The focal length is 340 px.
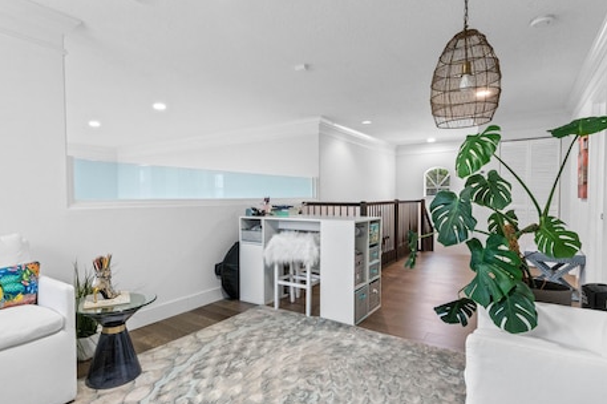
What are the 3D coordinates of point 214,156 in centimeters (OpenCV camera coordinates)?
(-185, -95, 693)

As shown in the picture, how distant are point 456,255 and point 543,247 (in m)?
5.50

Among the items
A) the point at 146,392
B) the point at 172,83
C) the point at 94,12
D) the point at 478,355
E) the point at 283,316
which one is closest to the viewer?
the point at 478,355

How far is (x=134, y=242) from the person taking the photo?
9.69 feet

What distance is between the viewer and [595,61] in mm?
3291

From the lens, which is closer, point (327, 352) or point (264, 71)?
point (327, 352)

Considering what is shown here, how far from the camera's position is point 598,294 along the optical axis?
205cm

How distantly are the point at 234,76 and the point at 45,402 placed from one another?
3189 millimetres

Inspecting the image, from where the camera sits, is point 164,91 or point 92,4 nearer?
point 92,4

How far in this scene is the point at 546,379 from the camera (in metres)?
1.17

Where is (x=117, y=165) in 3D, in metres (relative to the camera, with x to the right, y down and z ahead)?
(-2.05, -0.40, 3.64)

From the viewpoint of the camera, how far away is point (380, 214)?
569 cm

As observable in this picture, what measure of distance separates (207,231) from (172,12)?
209cm

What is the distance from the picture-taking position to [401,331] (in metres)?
3.01

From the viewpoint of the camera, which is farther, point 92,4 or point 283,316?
point 283,316

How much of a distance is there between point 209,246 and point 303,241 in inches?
42.2

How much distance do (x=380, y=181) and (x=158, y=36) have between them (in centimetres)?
616

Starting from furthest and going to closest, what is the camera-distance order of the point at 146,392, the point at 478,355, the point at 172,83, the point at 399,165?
the point at 399,165, the point at 172,83, the point at 146,392, the point at 478,355

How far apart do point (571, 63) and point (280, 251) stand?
343 centimetres

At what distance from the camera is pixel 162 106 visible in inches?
193

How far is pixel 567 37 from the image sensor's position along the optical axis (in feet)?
9.81

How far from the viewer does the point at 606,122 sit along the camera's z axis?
1.63 metres

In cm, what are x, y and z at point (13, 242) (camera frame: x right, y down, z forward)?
(-184, 26, 207)
